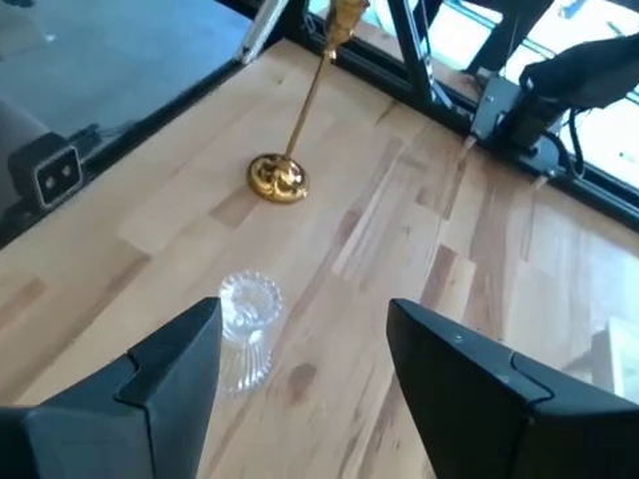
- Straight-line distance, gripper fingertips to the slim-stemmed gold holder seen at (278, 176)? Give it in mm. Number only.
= 345
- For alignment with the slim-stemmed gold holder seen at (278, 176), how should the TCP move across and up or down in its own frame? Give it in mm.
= 4 left / 40 down
